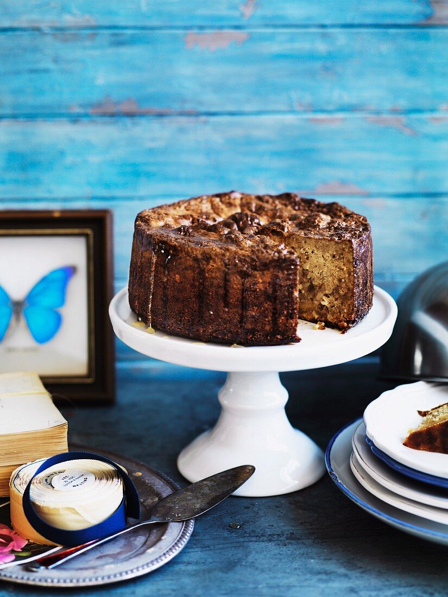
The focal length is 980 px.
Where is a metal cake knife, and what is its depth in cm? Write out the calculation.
Position in the image: (166, 511)
Edge pixels: (30, 570), (254, 471)
Size in the image = √((254 − 30)² + (570 − 471)²) = 245 px
Actual size ≈ 21.5 cm
Depth = focal length × actual size / size in the image = 980 × 21.5 / 245 = 86.0 cm
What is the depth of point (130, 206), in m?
1.181
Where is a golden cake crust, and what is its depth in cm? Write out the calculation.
Position in the image: (249, 266)
Edge pixels: (131, 270), (371, 264)
Size in the image = √((371 − 131)² + (270 − 264)²) = 240 px
Actual size ≈ 22.3 cm
Depth = focal length × actual size / size in the image = 980 × 22.3 / 240 = 91.1 cm
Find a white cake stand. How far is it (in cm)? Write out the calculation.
Position in the image: (257, 394)
Edge pixels: (124, 341), (389, 336)
Size in the image = √((389 − 124)² + (341 − 336)²) = 265 px
Actual size ≈ 25.5 cm
Depth = focal length × actual size / size in the image = 980 × 25.5 / 265 = 94.3 cm
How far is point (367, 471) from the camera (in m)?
0.851
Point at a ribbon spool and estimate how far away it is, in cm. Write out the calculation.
Position in the image: (71, 499)
Edge pixels: (11, 503), (137, 494)
Size in the image = √((137 − 11)² + (503 − 494)²) = 126 px
Actual size ≈ 10.6 cm
Depth = focal length × actual size / size in the image = 980 × 10.6 / 126 = 82.4 cm
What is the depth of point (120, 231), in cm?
118.8
